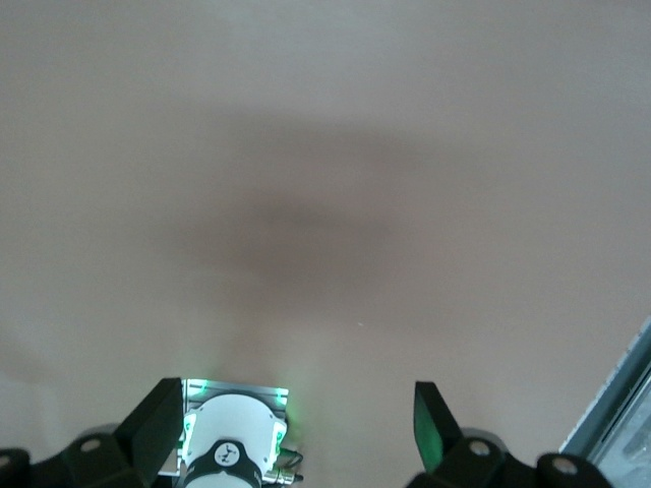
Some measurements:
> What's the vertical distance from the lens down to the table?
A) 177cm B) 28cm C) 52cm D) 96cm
C
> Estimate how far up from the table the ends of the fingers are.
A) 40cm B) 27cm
A
